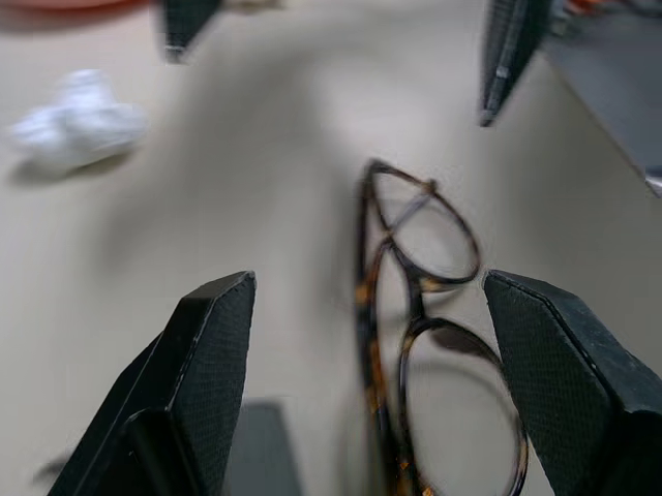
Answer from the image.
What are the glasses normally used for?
Helping someone see clearly
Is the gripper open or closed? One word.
Open
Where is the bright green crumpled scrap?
The crumpled scrap is white, not green, and lies at the upper left.
Taking depth into account, what's the distance between point <399, 247> and the white crumpled scrap @ <76, 131>?
Approximately 156 mm
Taking point <582, 384> as the closer one, how much farther is point <399, 247>?
Approximately 93 mm
When you look at this photo, can you tell me which of the two, the white crumpled scrap @ <76, 131> or point <205, 332>, is positioned farther away from the camera that took it?
The white crumpled scrap @ <76, 131>
